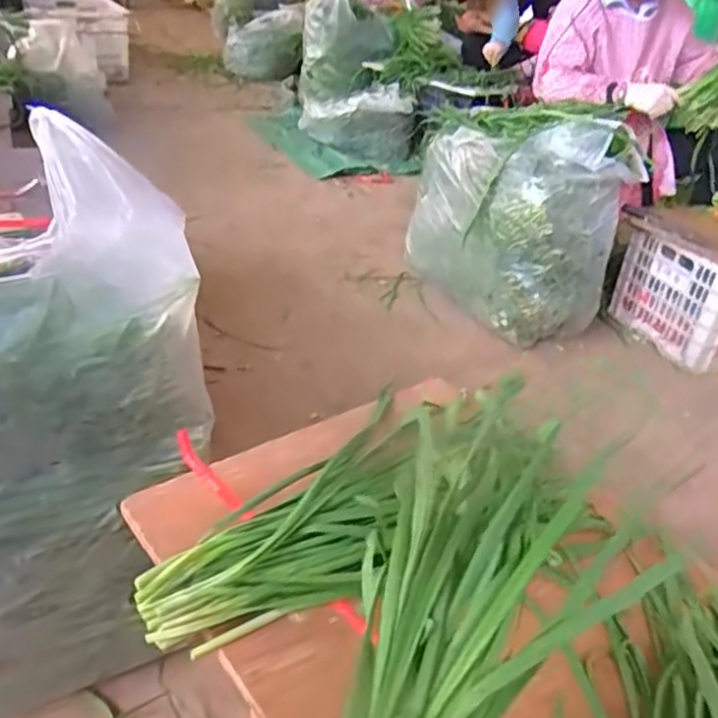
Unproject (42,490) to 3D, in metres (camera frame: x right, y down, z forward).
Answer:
(-0.326, 0.135, 0.725)

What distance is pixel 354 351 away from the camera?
1.760m

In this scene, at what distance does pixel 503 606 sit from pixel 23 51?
2.685 meters

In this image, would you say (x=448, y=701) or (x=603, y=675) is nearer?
(x=448, y=701)

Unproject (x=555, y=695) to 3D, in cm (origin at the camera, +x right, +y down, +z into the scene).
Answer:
(14.2, 24.4, 51.0)

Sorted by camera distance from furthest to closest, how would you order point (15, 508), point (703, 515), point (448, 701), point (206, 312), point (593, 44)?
point (593, 44) > point (206, 312) > point (703, 515) > point (15, 508) > point (448, 701)

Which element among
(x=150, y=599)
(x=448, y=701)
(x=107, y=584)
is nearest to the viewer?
(x=448, y=701)

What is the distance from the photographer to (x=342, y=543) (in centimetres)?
57.7

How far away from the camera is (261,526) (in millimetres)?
570

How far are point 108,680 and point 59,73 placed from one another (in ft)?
7.548

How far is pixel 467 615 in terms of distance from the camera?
0.387 m

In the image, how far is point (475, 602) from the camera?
39.2 centimetres

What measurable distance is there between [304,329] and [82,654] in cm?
106.9

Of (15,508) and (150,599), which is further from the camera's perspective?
(15,508)

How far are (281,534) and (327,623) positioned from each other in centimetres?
7.6

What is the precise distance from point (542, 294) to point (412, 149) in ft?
4.501

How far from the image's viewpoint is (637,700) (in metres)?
0.503

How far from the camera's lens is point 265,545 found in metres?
0.552

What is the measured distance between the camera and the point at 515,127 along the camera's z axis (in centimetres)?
164.1

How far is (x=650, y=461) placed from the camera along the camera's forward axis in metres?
1.346

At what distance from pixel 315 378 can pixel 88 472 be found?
94.4 centimetres

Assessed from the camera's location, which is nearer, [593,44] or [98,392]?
[98,392]

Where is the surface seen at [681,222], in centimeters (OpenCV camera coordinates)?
(80.4, -34.0, 175.5)
